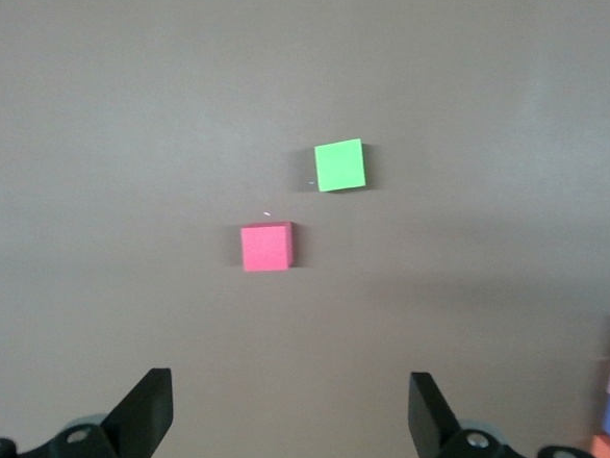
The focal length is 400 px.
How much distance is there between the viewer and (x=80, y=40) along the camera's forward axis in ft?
1.97

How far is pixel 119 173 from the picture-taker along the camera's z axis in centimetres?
61.8

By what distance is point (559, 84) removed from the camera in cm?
54.1

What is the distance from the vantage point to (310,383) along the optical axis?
0.62m

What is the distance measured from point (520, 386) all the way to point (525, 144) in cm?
36.0

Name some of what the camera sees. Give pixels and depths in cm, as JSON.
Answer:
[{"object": "green cube", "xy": [340, 164], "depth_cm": 53.3}, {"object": "red cube", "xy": [264, 247], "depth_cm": 55.9}]

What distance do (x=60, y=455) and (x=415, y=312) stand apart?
0.55 meters

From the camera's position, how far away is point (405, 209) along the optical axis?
0.58 m

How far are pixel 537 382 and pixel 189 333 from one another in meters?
0.54

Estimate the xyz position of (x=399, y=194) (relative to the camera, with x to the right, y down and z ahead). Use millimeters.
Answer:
(136, -50, 579)

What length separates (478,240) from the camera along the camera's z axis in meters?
0.57

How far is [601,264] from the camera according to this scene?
22.07 inches

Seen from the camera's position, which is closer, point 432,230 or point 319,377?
point 432,230

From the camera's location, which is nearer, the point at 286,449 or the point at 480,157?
the point at 480,157

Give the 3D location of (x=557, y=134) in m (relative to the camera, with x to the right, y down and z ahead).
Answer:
(0.350, -0.131, 0.548)

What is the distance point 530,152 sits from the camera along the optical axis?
1.819 ft

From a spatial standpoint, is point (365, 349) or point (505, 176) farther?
point (365, 349)

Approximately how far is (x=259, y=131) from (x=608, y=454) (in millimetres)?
699
